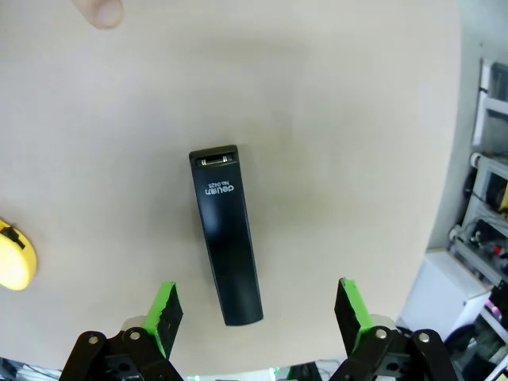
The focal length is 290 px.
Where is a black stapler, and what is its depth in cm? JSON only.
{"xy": [226, 232], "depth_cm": 16.8}
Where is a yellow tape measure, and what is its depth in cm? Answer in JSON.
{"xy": [14, 254], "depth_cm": 17.0}
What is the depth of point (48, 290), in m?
0.213
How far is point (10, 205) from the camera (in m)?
0.175
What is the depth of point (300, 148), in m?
0.201
